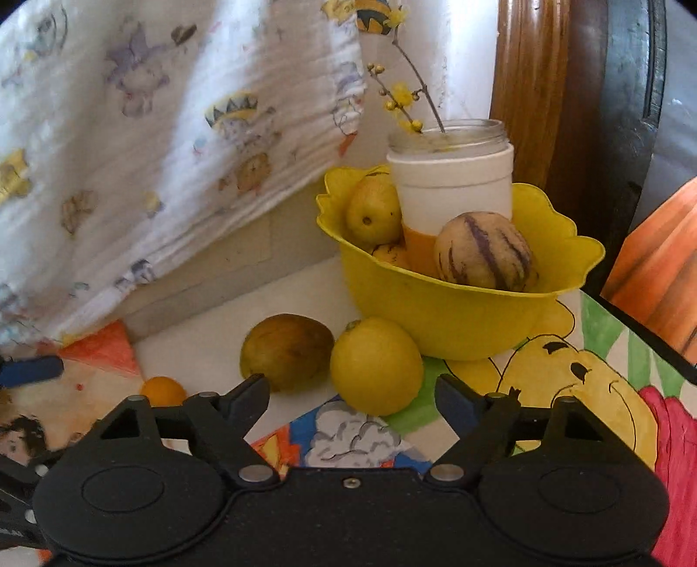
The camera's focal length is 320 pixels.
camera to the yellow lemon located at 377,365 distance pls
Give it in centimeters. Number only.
17.3
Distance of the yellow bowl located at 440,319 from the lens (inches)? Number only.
7.0
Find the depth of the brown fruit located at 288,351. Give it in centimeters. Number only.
18.6
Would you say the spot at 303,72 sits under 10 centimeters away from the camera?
no
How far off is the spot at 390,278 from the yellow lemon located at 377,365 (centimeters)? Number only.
4.7
